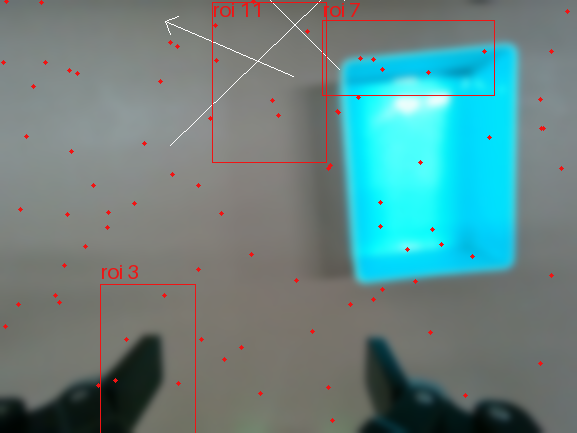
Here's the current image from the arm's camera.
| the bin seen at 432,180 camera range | 23.7 inches |
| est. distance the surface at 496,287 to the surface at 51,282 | 32.0 inches |
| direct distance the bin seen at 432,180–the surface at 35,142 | 26.8 inches |
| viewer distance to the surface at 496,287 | 25.1 inches |
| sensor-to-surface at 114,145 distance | 23.1 inches |
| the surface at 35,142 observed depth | 23.0 inches |
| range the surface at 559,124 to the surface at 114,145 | 29.7 inches |
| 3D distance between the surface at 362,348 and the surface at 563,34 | 24.8 inches |
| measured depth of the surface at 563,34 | 22.1 inches |
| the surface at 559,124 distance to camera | 23.1 inches |
